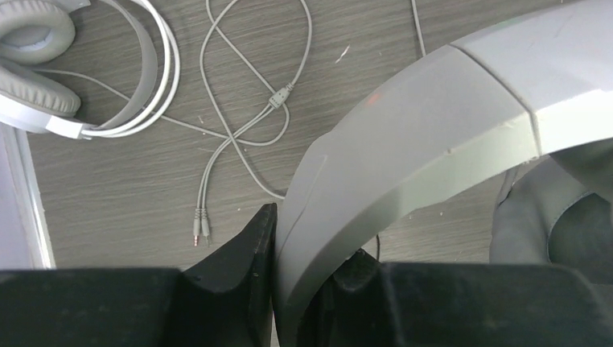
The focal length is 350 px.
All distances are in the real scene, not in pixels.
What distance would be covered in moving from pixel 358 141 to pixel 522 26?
0.040 m

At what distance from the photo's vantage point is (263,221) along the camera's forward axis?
12.3cm

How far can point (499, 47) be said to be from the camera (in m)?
0.070

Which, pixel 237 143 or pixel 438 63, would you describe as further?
pixel 237 143

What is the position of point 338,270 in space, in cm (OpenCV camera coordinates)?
(0.7, 2.3, 8.1)

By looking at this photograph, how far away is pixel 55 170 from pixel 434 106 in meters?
0.522

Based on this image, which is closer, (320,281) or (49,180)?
(320,281)

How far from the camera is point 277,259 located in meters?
0.096

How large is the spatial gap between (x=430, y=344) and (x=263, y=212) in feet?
0.357

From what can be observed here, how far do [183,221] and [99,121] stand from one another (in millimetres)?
169

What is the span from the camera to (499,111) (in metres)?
0.062

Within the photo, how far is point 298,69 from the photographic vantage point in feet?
1.277

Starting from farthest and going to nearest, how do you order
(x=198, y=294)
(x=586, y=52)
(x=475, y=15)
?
(x=475, y=15) > (x=586, y=52) > (x=198, y=294)

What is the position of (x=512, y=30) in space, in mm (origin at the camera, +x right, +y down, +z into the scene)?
(42, -30, 72)

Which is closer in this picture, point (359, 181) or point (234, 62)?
point (359, 181)

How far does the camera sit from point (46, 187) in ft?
1.487

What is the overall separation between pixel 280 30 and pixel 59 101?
0.860ft

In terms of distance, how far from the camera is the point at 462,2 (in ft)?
1.258

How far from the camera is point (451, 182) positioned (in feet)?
0.214

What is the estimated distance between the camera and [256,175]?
16.59 inches

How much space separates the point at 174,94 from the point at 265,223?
353mm

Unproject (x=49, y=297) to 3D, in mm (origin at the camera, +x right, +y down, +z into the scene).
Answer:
(-24, 12, 32)

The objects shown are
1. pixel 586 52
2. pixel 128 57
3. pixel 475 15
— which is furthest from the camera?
pixel 128 57
